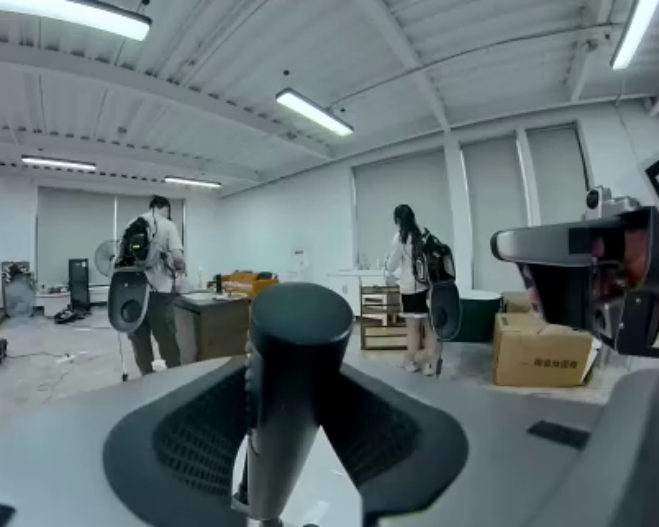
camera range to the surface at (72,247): 332 cm
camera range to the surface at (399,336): 293 cm
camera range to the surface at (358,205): 433 cm
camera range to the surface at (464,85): 237 cm
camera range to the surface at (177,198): 467 cm
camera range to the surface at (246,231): 558 cm
